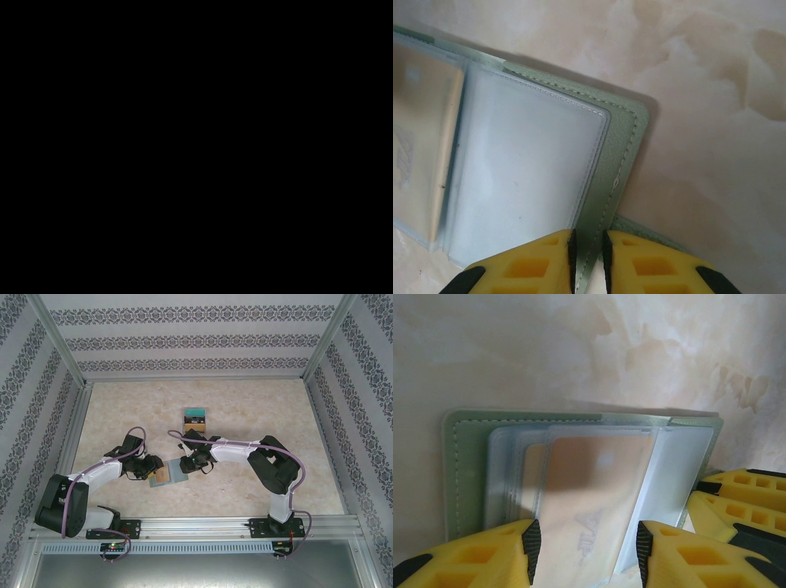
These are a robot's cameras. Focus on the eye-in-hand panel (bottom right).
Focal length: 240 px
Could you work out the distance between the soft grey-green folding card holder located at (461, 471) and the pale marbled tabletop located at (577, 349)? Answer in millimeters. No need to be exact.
58mm.

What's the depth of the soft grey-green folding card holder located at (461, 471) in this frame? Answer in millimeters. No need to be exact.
79mm.

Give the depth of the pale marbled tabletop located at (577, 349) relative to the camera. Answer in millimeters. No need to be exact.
86mm.

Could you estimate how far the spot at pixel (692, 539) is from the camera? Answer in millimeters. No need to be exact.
73mm.

